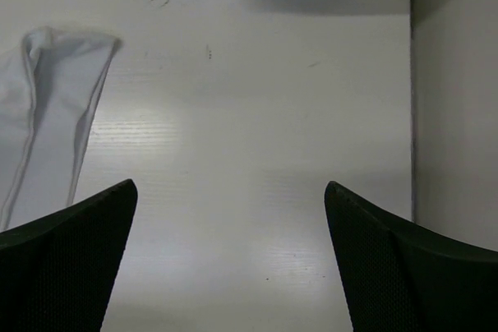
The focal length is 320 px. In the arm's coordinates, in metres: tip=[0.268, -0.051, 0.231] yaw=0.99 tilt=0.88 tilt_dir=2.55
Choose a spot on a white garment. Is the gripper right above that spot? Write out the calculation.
White garment: at (34, 98)
Going straight down, the gripper lands at: (238, 164)
Offset right in the picture ≈ -0.230 m
Offset up in the picture ≈ 0.075 m
Picture right, in the arm's axes = (cos(yaw), sin(yaw)) = (cos(0.99), sin(0.99)) = (0.549, 0.836)
Picture up, in the arm's axes = (-sin(yaw), cos(yaw)) = (-0.836, 0.549)
Move = offset right * picture right + offset up * picture up = -0.230 * (0.549, 0.836) + 0.075 * (-0.836, 0.549) = (-0.189, -0.151) m
New position = tip + move = (0.268, -0.051) + (-0.189, -0.151) = (0.079, -0.202) m
Length of the move = sqrt((-0.189)^2 + (-0.151)^2) = 0.242 m
Lined up (within 0.02 m)? 0.242 >= 0.02, so no
